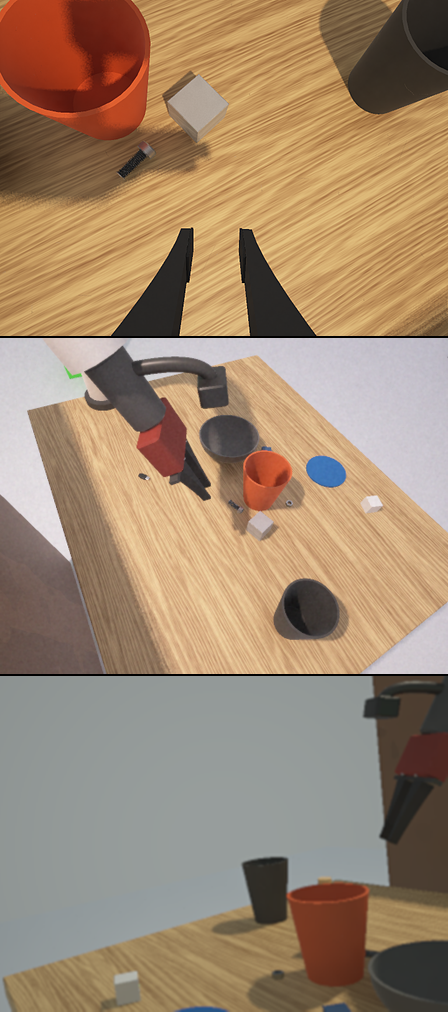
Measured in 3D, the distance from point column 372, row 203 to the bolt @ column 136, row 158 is 21 cm.
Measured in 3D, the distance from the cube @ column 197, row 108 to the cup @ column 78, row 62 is 10 cm.
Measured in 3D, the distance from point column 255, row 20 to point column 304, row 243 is 21 cm.
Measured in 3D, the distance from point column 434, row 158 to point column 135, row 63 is 28 cm.
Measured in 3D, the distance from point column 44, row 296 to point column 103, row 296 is 4 cm.
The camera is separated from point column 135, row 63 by 26 cm.
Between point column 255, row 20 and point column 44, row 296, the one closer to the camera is point column 44, row 296.
